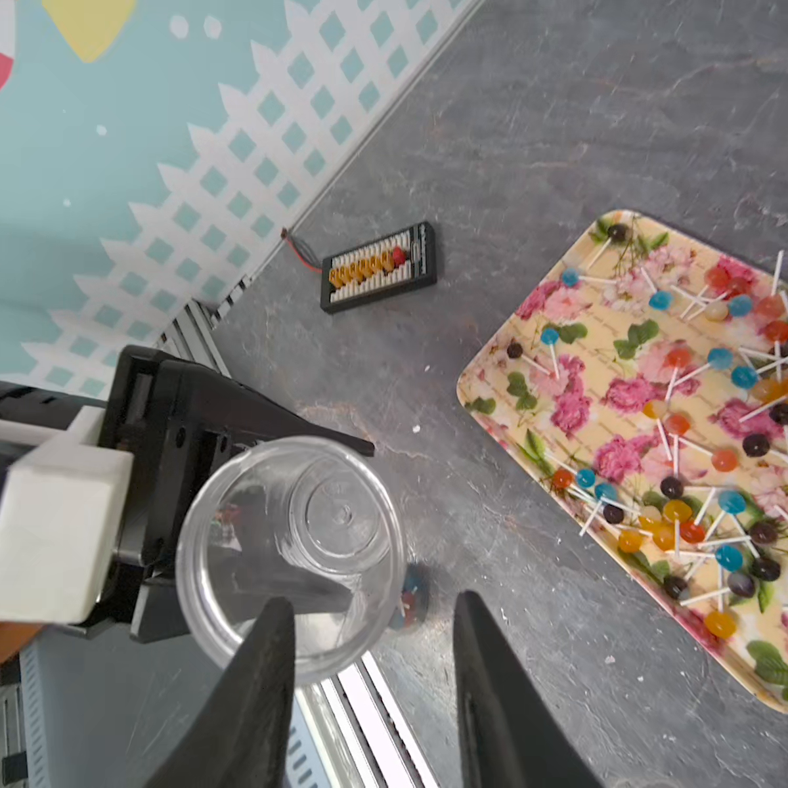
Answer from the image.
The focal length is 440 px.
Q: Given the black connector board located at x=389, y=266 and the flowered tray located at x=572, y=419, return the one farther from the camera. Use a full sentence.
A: Of the two, the black connector board located at x=389, y=266 and the flowered tray located at x=572, y=419, the farther is the black connector board.
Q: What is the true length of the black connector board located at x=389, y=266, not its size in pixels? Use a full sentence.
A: From one end to the other, the black connector board located at x=389, y=266 is roughly 14.4 cm.
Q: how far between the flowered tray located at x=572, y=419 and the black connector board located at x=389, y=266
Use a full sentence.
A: The 3D distance between the flowered tray located at x=572, y=419 and the black connector board located at x=389, y=266 comes to 24.5 cm.
